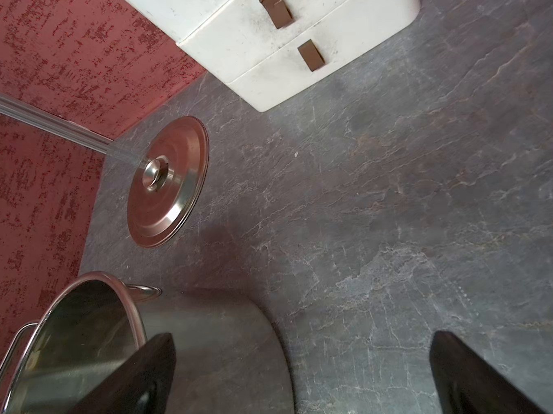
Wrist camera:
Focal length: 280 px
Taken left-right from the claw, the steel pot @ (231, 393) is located fifty-six millimetres to the left.
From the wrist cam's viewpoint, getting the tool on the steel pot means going down.
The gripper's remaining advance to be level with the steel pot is sixty-eight millimetres.
